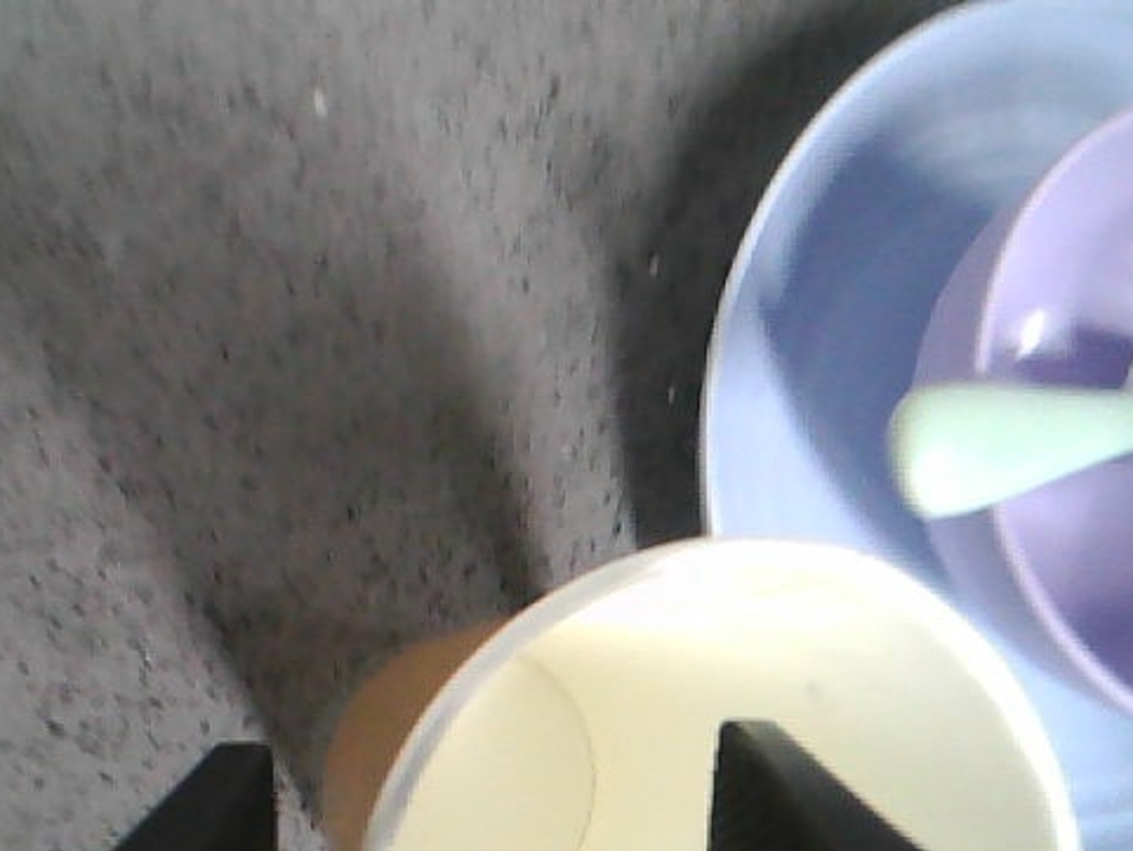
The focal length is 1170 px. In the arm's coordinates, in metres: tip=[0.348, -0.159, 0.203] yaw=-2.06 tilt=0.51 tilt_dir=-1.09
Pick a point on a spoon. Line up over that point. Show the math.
Spoon: at (974, 446)
Going straight down, the gripper lands at: (297, 673)
Offset right in the image: about 0.097 m
Offset up in the image: about 0.044 m
Image right, in the arm's axes = (cos(yaw), sin(yaw)) = (cos(-2.06), sin(-2.06)) = (-0.470, -0.883)
Image up, in the arm's axes = (-sin(yaw), cos(yaw)) = (0.883, -0.470)
Move = offset right * image right + offset up * image up = 0.097 * (-0.470, -0.883) + 0.044 * (0.883, -0.470) = (-0.007, -0.106) m
New position = tip + move = (0.348, -0.159) + (-0.007, -0.106) = (0.341, -0.265) m
Length of the move = sqrt((-0.007)^2 + (-0.106)^2) = 0.106 m
Lined up already (within 0.02 m)? 0.106 >= 0.02, so no
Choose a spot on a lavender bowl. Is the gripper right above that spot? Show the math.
Lavender bowl: at (1131, 588)
Going straight down, the gripper lands at: (297, 673)
Offset right in the image: about 0.194 m
Offset up in the image: about 0.019 m
Image right, in the arm's axes = (cos(yaw), sin(yaw)) = (cos(-2.06), sin(-2.06)) = (-0.470, -0.883)
Image up, in the arm's axes = (-sin(yaw), cos(yaw)) = (0.883, -0.470)
Move = offset right * image right + offset up * image up = 0.194 * (-0.470, -0.883) + 0.019 * (0.883, -0.470) = (-0.074, -0.180) m
New position = tip + move = (0.348, -0.159) + (-0.074, -0.180) = (0.274, -0.339) m
Length of the move = sqrt((-0.074)^2 + (-0.180)^2) = 0.195 m
Lined up (within 0.02 m)? 0.195 >= 0.02, so no
